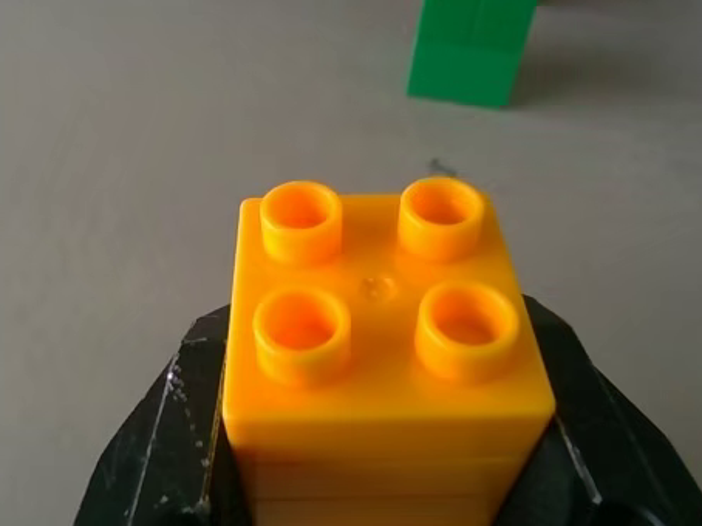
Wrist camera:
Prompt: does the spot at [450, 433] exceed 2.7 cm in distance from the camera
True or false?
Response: True.

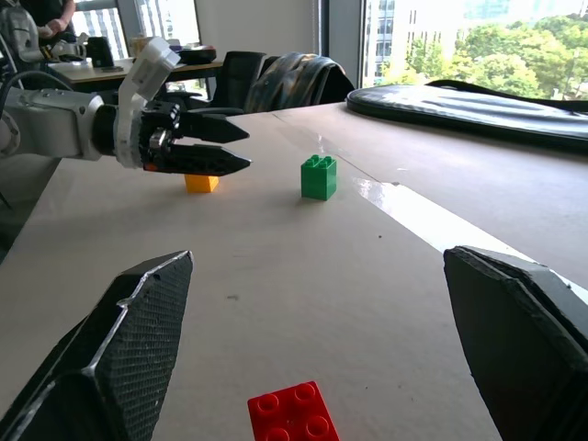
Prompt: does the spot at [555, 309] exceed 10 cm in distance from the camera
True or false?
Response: False.

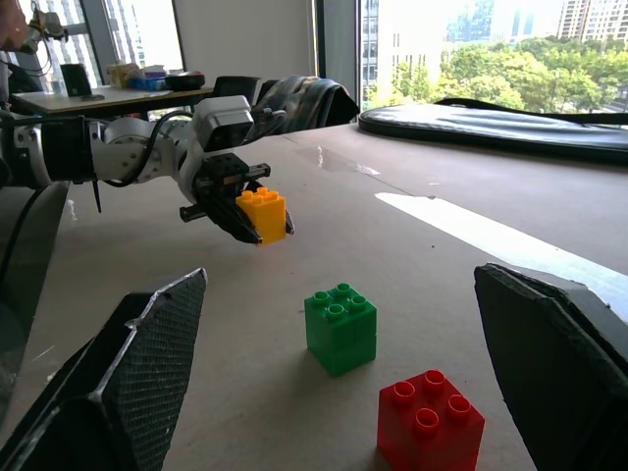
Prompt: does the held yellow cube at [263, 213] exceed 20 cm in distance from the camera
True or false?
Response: True.

